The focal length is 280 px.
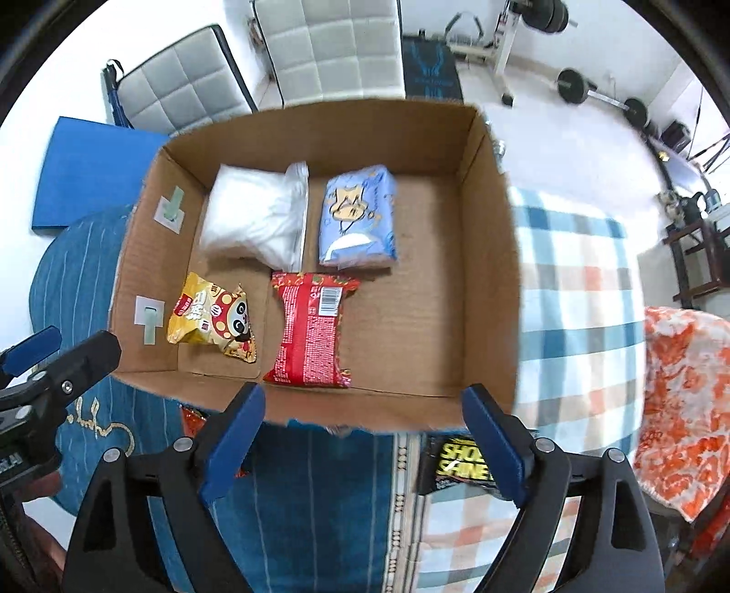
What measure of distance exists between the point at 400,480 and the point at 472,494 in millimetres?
81

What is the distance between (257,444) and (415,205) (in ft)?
0.98

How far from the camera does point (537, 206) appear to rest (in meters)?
0.27

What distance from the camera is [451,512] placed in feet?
0.74

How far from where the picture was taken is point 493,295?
0.617 ft

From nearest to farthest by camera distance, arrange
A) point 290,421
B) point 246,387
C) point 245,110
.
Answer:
point 246,387
point 290,421
point 245,110

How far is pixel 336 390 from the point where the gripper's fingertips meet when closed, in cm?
12.7

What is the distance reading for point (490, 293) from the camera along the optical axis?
0.641 feet

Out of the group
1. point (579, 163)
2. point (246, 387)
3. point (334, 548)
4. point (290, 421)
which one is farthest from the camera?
point (579, 163)

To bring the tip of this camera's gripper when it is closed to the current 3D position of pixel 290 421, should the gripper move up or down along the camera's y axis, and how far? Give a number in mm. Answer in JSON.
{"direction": "down", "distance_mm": 28}

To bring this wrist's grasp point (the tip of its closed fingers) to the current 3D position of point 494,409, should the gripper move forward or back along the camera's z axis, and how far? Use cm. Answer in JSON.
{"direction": "back", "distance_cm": 4.3}

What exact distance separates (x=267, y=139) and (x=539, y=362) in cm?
35.1

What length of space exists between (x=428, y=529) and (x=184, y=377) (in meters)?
0.30

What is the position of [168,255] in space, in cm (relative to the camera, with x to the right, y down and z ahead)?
(-21.9, -6.0, 25.5)

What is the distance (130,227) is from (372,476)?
13.53 inches

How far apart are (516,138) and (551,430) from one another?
4.655 feet

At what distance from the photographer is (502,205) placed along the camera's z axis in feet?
0.56

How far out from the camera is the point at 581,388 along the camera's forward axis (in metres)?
0.23

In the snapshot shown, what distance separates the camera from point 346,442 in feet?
0.81

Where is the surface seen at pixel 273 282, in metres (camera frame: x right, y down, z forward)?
(-0.086, -0.026, 0.259)

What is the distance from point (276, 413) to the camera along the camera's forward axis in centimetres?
16.1

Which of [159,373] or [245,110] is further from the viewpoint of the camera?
[245,110]

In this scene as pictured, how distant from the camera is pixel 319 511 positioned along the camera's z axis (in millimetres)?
237

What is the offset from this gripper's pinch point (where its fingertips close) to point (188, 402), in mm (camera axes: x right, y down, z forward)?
(-120, 27, 27)

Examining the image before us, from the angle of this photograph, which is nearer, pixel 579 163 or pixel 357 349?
pixel 357 349

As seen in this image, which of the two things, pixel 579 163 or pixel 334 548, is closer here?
pixel 334 548

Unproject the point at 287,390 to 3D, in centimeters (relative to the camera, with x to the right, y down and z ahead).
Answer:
(-6.8, 7.4, 24.0)
